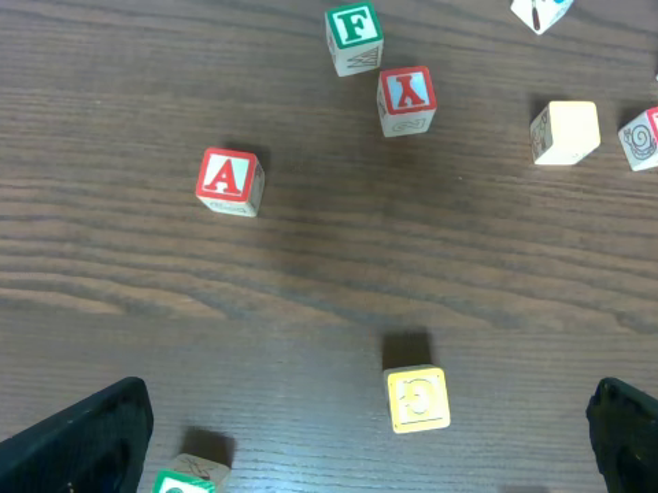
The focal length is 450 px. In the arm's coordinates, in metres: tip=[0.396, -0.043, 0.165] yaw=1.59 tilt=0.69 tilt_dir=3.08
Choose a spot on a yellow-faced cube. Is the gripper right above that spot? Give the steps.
Yellow-faced cube: at (416, 382)
Where the gripper would land: (344, 371)
Gap right in the image ~ 0.037 m
Gap up in the image ~ -0.004 m
Image right, in the arm's axes = (cos(yaw), sin(yaw)) = (cos(1.59), sin(1.59)) = (-0.019, 1.000)
Image up, in the arm's axes = (-sin(yaw), cos(yaw)) = (-1.000, -0.019)
Move = gap right * image right + gap up * image up = 0.037 * (-0.019, 1.000) + (-0.004) * (-1.000, -0.019) = (0.003, 0.037) m
New position = tip + move = (0.396, -0.043) + (0.003, 0.037) = (0.399, -0.006) m
Distance to move = sqrt(0.003**2 + 0.037**2) = 0.037 m
Lined up (within 0.02 m)? 0.037 >= 0.02, so no
